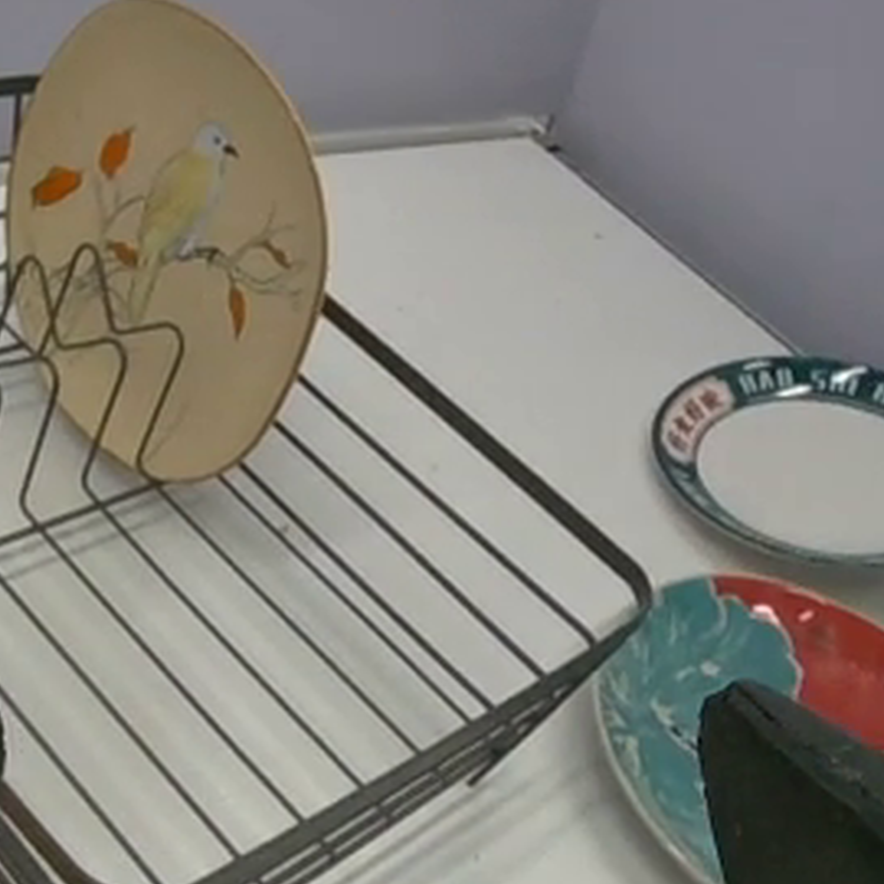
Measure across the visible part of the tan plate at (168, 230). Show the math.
Real size ≈ 19.5 cm
Opposite edges: (166, 1), (166, 479)
Size in pixels = 479 − 1 = 478 px
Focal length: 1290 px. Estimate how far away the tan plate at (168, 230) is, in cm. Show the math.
Distance from the camera = focal length × real size / size in pixels = 1290 × 19.5 / 478 = 52.6 cm
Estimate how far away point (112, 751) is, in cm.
48.7
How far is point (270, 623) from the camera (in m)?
0.559
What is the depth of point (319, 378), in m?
0.697
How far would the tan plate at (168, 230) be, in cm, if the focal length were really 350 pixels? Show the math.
Distance from the camera = focal length × real size / size in pixels = 350 × 19.5 / 478 = 14.3 cm
